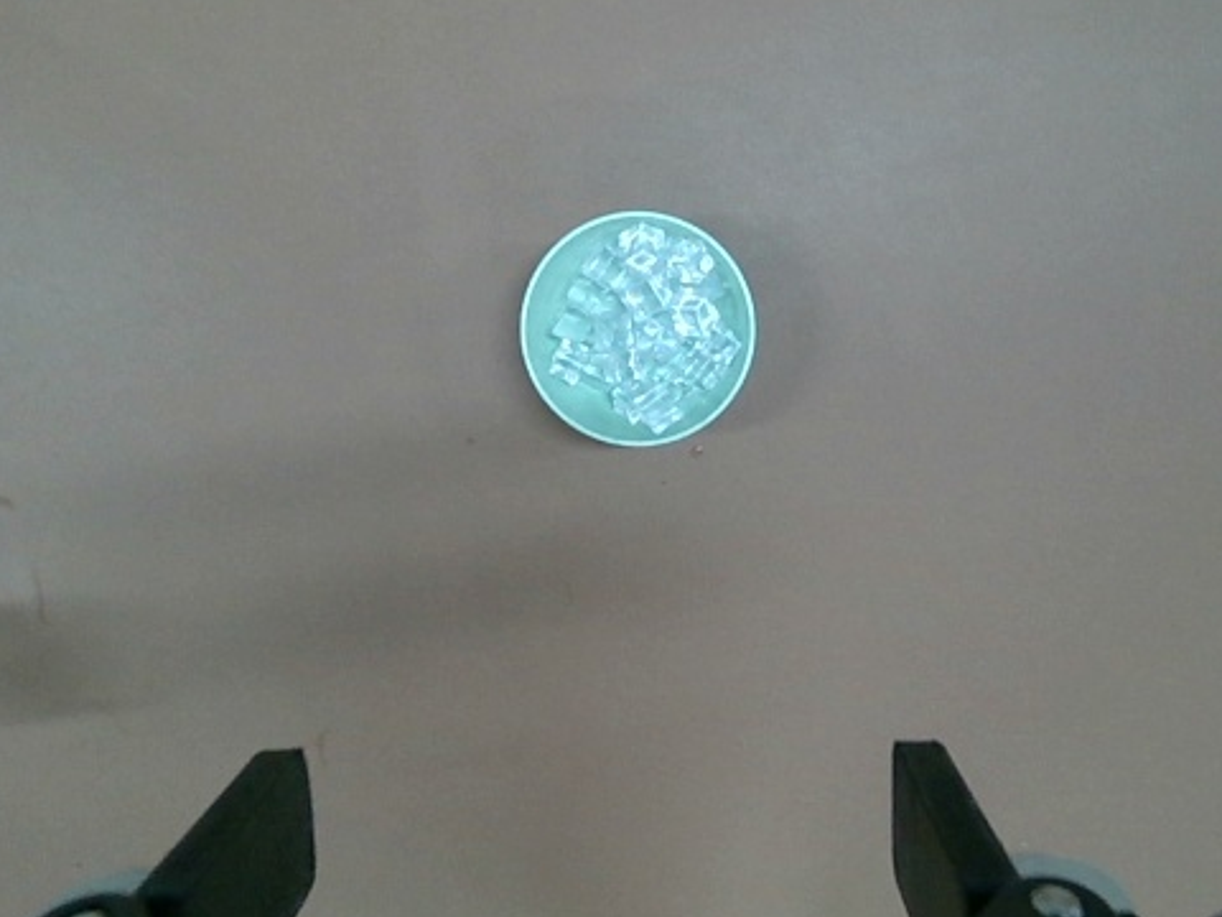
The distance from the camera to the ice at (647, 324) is 58 cm.
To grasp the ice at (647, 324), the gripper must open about 10 cm.
